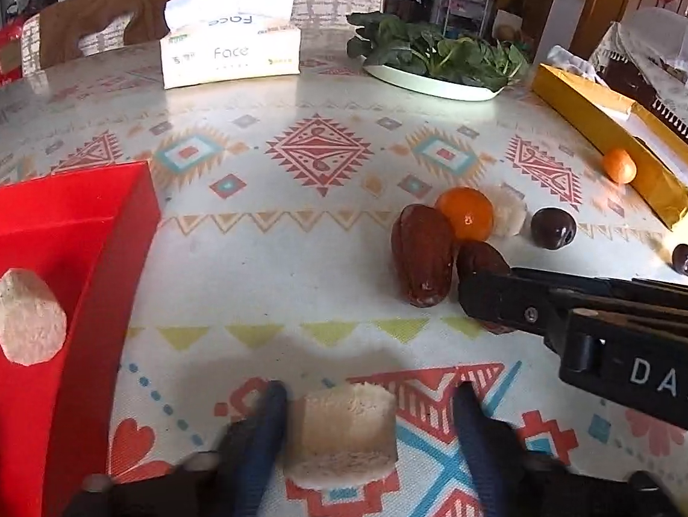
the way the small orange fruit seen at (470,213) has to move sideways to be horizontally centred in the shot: left.
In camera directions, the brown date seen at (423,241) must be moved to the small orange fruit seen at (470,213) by 3 cm right, 2 cm up and 2 cm forward.
